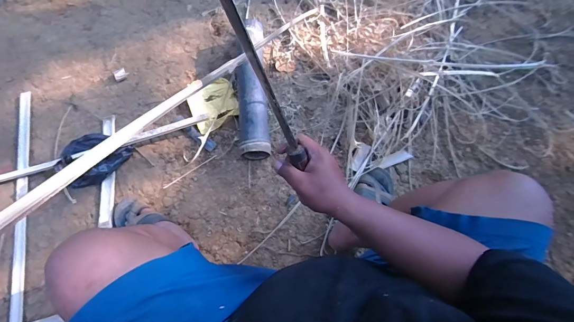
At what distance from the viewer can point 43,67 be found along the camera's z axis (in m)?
1.06

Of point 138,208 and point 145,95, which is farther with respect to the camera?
point 145,95

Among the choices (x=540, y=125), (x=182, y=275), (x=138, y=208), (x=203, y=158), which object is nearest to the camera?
(x=182, y=275)

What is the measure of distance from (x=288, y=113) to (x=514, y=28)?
1.09m

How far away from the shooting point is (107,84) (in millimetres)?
1049

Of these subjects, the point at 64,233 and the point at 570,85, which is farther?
the point at 570,85

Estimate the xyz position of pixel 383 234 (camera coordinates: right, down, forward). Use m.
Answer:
(0.133, 0.102, 0.408)

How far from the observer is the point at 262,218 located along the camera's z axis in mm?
903

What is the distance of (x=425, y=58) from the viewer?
1.04 m

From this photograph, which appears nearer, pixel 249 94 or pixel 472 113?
pixel 249 94

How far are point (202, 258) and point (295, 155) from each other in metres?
0.25

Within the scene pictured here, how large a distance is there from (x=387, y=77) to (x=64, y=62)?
45.47 inches

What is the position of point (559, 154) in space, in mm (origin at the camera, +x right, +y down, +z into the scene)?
(938, -23, 1019)

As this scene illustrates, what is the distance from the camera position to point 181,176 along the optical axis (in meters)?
0.94

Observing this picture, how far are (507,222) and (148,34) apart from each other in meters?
1.24

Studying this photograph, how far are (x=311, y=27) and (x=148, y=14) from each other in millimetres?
640

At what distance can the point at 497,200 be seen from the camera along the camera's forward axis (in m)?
0.49

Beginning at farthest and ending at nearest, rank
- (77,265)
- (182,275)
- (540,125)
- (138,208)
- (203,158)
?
1. (540,125)
2. (203,158)
3. (138,208)
4. (182,275)
5. (77,265)

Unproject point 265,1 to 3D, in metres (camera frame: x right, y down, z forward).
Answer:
(-0.087, -0.636, 1.178)

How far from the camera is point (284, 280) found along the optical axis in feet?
1.31

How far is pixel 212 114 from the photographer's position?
38.70 inches

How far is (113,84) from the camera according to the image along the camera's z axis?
1.04 m

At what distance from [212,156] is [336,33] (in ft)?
2.11
